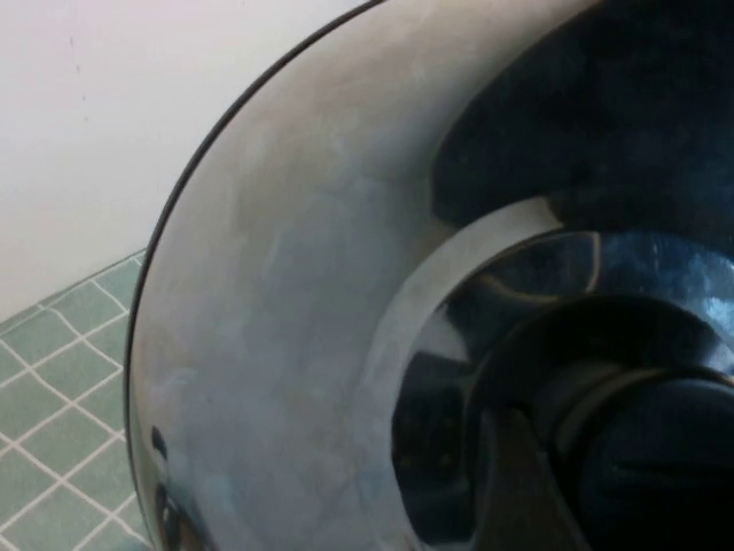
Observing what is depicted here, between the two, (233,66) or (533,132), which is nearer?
(533,132)

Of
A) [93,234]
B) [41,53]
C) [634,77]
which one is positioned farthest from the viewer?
[93,234]

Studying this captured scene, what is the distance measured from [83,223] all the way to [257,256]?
0.343 metres

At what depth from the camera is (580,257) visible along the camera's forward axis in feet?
0.624

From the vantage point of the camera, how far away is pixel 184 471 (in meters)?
0.197

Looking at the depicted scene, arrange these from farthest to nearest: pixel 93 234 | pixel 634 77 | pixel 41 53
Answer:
1. pixel 93 234
2. pixel 41 53
3. pixel 634 77

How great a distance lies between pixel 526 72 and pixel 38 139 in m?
0.333

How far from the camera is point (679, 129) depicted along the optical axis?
186 millimetres

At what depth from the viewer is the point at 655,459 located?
13.9 cm

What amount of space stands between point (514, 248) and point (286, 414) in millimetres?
80

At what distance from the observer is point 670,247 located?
19.0 centimetres

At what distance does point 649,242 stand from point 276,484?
12.3cm

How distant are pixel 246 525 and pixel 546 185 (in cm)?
12.6

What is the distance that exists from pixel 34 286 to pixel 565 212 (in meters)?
0.411

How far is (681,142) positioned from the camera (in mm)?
186

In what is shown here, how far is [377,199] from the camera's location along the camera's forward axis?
0.650ft

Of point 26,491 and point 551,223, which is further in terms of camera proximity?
point 26,491

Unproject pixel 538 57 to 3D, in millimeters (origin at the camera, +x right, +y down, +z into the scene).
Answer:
(47, -61, 188)

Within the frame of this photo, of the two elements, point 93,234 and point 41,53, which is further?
point 93,234

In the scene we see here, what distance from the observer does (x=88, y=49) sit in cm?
41.5

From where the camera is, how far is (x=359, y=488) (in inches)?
7.70

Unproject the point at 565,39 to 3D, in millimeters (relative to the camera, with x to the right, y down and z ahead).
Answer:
(54, -65, 185)

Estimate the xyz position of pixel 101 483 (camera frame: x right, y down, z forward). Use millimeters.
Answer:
(-157, 120, 418)
